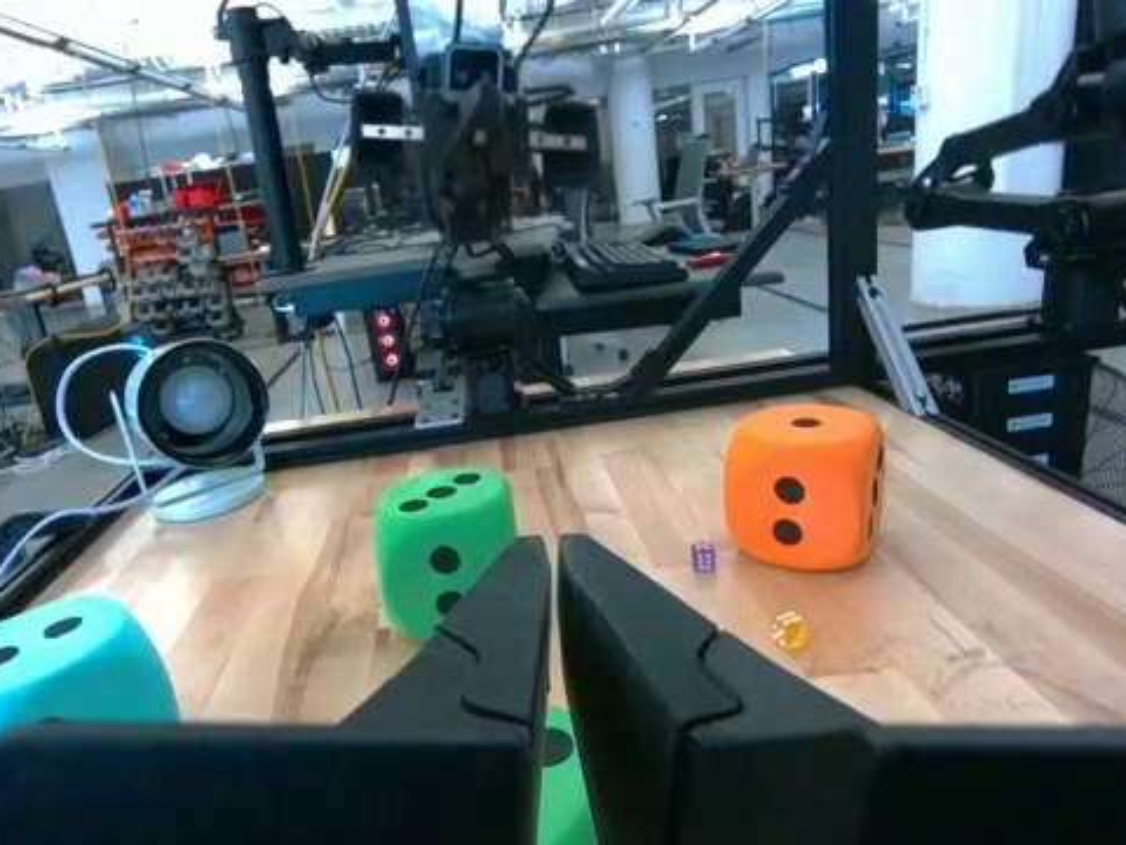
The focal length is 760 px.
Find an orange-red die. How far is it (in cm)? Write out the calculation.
Location: (808, 447)
Endpoints: (804, 407), (804, 569)
Span in the image = 569 - 407 = 162 px
True span: about 9.8 cm
Distance = focal length * true span / span in the image = 760 * 9.8 / 162 = 46.0 cm
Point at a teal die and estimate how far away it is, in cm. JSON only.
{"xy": [62, 665], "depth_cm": 32.0}
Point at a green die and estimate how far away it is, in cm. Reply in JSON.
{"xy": [446, 524], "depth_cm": 41.2}
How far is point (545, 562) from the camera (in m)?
0.10
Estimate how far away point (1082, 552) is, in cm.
42.2
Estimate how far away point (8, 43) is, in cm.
451.5
